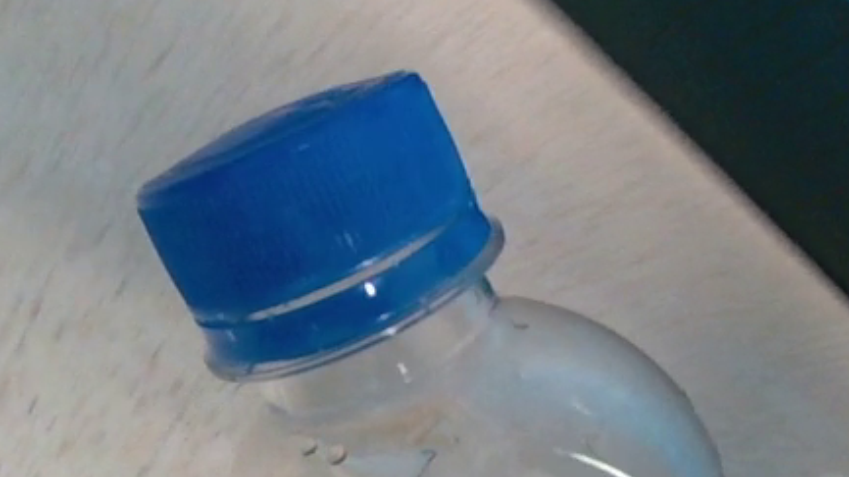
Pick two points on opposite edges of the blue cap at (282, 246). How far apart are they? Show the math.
True span ≈ 3.4 cm
Edges: (182, 296), (461, 157)
Span in the image = √((461 - 182)² + (296 - 157)²) = 312 px
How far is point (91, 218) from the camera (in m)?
0.264
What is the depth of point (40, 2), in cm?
27.1
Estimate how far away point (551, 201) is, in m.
0.425
